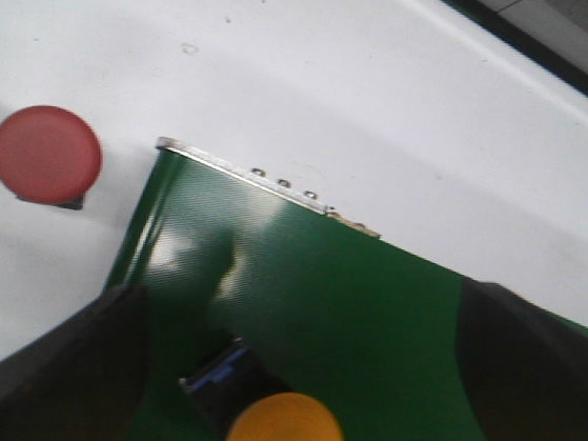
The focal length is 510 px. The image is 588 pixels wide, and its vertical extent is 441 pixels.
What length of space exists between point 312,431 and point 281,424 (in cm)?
1.1

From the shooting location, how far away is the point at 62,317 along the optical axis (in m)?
0.27

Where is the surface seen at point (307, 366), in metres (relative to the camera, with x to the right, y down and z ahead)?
(0.006, 0.067, 0.241)

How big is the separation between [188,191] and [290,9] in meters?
0.15

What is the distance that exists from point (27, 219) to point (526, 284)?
0.32 m

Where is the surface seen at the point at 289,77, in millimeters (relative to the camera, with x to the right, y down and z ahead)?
(-3, -87, 311)

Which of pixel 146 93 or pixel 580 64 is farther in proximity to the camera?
pixel 580 64

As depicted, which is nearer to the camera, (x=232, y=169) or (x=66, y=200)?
(x=66, y=200)

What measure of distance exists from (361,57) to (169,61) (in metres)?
0.12

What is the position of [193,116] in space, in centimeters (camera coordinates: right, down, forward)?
(-5.7, -5.9, 28.9)

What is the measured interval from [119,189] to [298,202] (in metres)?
0.10

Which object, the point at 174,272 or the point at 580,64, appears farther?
the point at 580,64

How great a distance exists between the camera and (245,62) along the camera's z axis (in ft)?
0.99

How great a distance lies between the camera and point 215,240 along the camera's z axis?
225 mm

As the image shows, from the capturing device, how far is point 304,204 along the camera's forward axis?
24.0 centimetres

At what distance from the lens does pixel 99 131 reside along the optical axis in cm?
27.2

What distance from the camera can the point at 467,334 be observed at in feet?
0.36

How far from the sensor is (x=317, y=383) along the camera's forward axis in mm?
242

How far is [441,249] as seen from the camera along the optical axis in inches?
13.68

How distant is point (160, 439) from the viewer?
0.22 metres

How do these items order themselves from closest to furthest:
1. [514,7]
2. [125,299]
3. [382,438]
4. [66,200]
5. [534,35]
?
1. [125,299]
2. [66,200]
3. [382,438]
4. [514,7]
5. [534,35]

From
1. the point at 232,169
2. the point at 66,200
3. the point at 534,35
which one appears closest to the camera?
the point at 66,200

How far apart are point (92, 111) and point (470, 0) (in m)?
0.26
